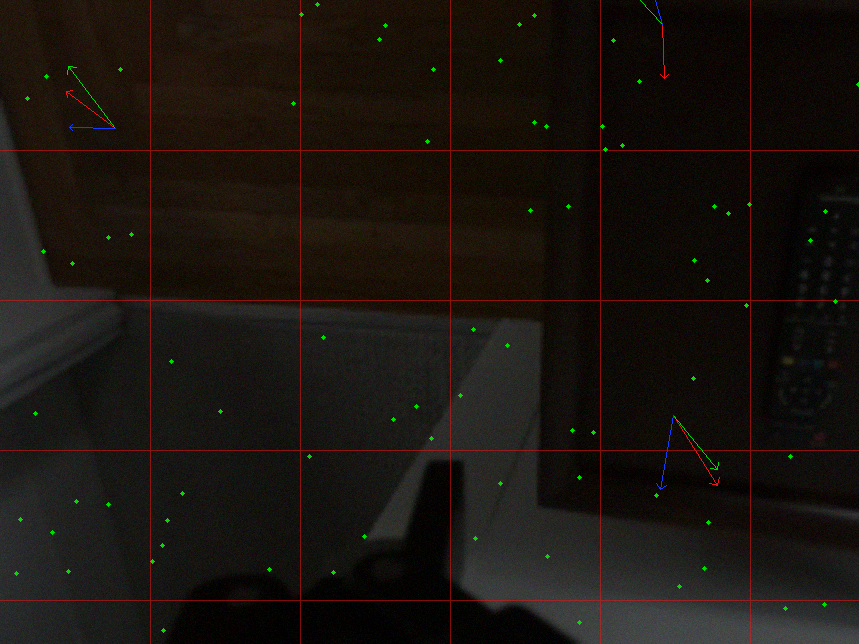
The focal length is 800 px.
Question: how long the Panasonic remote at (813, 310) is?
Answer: 20.8 centimetres.

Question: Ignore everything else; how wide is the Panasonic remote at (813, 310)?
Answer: 4.8 centimetres.

